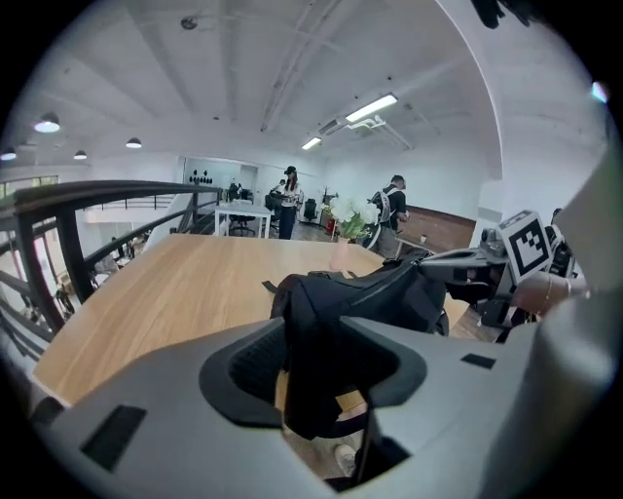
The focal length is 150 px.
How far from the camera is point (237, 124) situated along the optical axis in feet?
12.667

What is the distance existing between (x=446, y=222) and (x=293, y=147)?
5423mm

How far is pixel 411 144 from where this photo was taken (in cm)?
248.9

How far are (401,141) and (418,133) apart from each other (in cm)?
47.0

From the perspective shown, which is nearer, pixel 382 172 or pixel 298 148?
pixel 382 172

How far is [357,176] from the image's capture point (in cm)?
403.6

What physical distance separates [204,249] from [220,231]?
8.599 ft

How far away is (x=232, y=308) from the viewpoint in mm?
281

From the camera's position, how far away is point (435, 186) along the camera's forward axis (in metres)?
2.235

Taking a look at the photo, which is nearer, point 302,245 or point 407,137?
point 302,245

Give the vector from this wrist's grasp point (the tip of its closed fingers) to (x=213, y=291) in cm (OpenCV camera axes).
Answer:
(-24.7, 5.4, 20.2)

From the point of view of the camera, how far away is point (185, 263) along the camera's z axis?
0.385 m

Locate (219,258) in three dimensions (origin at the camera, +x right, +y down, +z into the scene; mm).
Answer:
(-329, 38, 473)

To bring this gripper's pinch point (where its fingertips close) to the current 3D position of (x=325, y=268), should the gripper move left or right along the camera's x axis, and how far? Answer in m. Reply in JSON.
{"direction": "right", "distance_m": 0.046}

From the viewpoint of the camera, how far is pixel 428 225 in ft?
8.048

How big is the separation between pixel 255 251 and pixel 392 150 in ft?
13.266

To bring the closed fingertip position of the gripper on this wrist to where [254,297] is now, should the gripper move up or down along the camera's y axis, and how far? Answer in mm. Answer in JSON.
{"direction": "down", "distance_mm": 66}

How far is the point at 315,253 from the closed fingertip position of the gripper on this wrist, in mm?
598

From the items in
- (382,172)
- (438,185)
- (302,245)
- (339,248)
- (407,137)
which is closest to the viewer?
(339,248)

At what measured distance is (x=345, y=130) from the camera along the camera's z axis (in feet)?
10.581

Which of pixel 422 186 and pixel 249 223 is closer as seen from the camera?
pixel 422 186

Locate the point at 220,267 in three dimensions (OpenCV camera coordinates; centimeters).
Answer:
(-29.0, 6.2, 42.1)

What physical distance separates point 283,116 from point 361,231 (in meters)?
4.897

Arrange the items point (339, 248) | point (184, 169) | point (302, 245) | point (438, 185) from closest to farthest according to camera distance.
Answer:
point (339, 248), point (302, 245), point (438, 185), point (184, 169)

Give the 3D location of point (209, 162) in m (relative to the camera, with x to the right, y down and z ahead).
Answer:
(-3.768, -3.176, 4.329)

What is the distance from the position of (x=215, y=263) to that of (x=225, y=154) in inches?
229.65

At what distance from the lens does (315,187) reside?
560.5 cm
